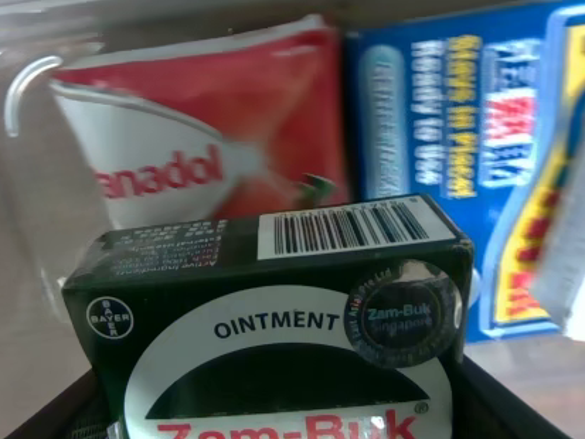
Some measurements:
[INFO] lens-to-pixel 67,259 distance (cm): 17
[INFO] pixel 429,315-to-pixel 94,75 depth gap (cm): 3
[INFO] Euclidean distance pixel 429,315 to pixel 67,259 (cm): 14
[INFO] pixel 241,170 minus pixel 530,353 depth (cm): -8
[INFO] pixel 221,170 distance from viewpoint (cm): 11
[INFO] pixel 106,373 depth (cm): 7
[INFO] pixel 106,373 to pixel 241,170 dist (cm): 6
